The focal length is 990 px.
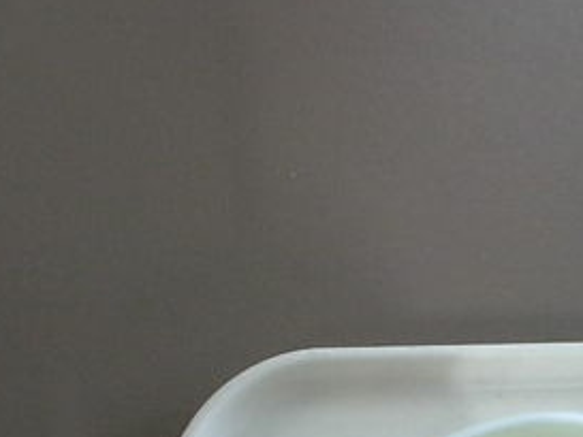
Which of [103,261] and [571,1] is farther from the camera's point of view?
[571,1]

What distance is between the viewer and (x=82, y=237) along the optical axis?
236 millimetres

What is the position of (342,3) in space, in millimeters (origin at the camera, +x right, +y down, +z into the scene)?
(13, -55, 252)

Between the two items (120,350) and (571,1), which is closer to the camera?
(120,350)

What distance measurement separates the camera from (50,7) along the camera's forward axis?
247 mm

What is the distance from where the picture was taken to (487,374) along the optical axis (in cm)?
22.8

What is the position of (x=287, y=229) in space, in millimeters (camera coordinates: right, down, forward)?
(-1, 3, 239)

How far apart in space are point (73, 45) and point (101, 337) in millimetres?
71

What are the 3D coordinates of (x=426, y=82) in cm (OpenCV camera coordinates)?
(3.4, -3.4, 24.9)

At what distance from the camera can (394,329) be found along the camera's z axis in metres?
0.235

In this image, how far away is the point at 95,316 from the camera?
232 mm

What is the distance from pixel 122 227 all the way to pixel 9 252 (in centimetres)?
2.6

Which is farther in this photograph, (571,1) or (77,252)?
(571,1)

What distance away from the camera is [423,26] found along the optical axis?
9.93 inches

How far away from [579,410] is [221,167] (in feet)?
0.339

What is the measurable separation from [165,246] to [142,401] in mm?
36

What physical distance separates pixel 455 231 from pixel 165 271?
7.0 cm

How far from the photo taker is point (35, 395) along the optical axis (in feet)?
0.746

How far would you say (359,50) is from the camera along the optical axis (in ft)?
0.820

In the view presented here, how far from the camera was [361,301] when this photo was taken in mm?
236

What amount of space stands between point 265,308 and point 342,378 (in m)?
0.025
